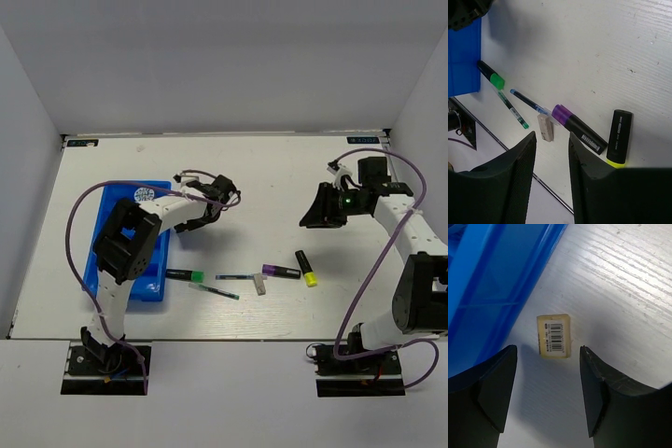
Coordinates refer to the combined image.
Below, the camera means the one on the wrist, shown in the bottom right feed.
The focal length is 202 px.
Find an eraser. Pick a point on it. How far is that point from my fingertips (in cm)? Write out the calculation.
Where the fingertips would meet: at (547, 349), depth ~ 14.9 cm
Eraser: at (554, 336), depth ~ 14.7 cm
Forward = object depth - fingertip depth = 14.7 - 14.9 = -0.2 cm
Right of the fingertips ~ 0.5 cm
Down from the fingertips ~ -1.0 cm
Total distance = sqrt(forward**2 + right**2 + down**2) = sqrt((-0.2)**2 + 0.5**2 + (-1.0)**2) = 1.1 cm
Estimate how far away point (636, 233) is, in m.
0.136
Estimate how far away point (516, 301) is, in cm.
15.3
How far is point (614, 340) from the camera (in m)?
0.149
